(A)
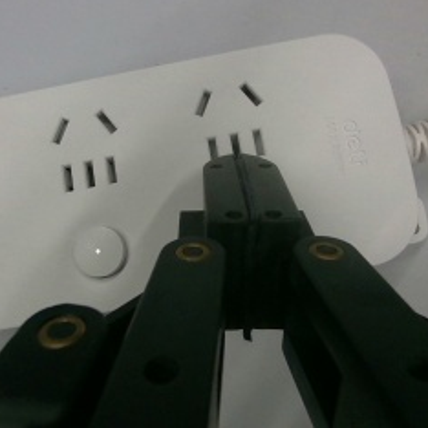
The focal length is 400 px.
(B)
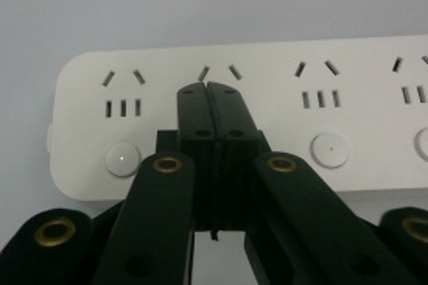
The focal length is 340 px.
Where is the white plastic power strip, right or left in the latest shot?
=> right
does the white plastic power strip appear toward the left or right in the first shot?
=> left
